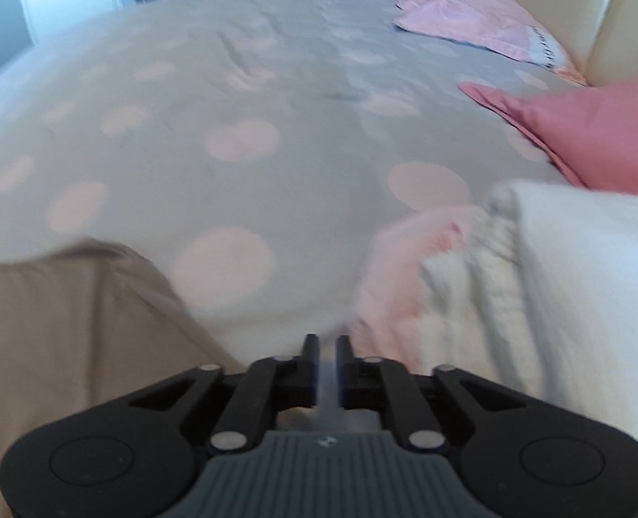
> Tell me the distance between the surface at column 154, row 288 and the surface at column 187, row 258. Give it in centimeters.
about 3.4 cm
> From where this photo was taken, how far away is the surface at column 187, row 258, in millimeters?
about 219 mm
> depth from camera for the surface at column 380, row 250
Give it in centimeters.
about 19.7 cm
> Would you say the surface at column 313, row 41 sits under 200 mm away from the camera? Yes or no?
no
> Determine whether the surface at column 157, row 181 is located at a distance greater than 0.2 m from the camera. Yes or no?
yes
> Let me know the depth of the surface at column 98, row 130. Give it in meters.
about 0.321 m
